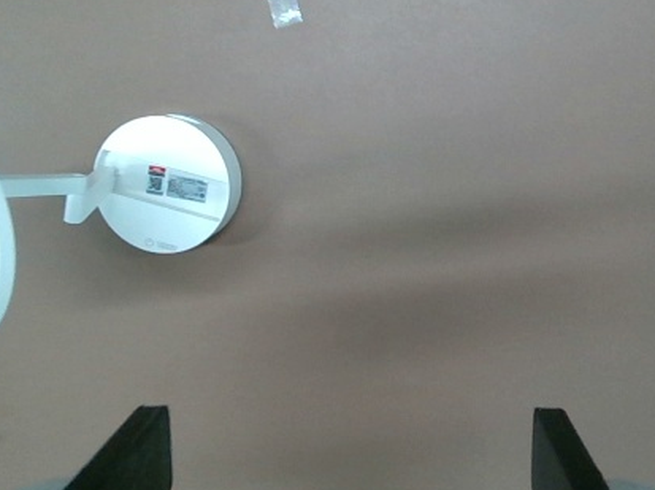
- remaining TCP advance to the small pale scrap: 372 mm
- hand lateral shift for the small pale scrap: left: 82 mm
